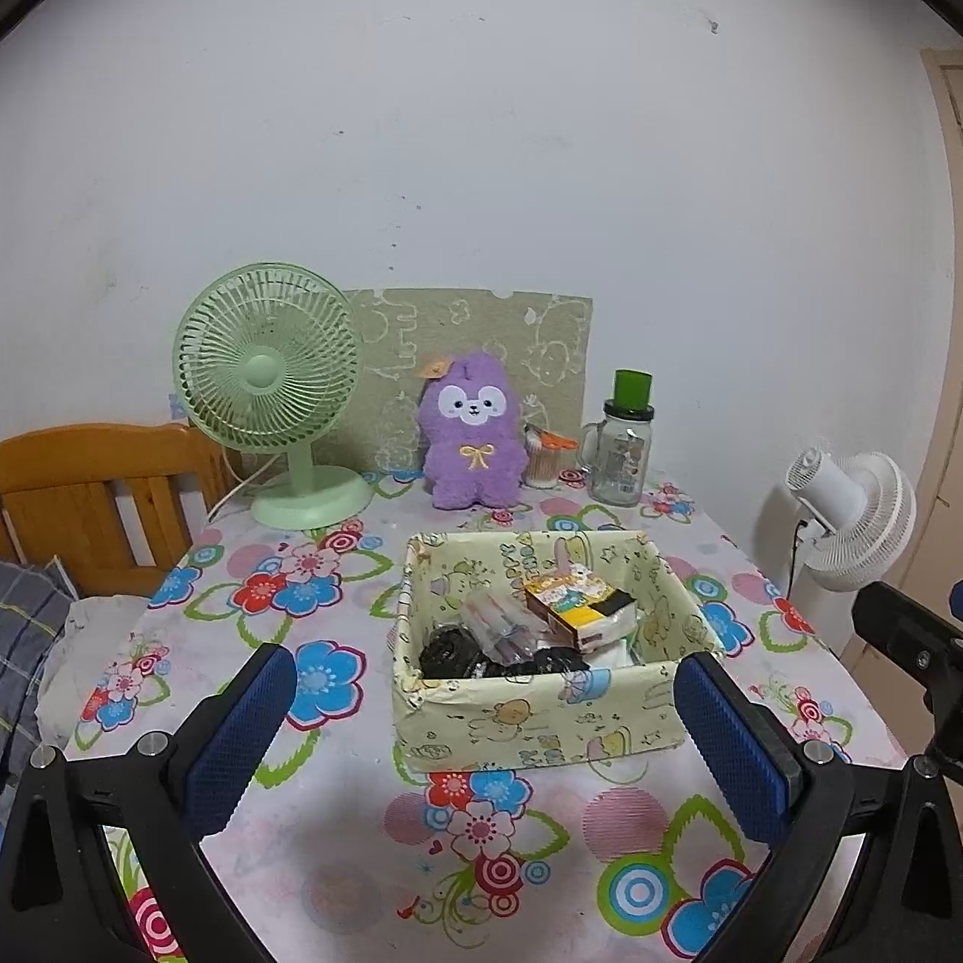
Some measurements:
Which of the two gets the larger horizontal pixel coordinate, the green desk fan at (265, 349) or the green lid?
the green lid
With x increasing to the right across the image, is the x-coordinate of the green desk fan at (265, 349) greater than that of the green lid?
no
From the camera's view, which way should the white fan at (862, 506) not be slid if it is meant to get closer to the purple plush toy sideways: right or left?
right
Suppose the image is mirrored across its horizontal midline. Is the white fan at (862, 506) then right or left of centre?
right
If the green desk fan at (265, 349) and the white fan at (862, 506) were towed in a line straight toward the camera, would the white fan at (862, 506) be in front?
no
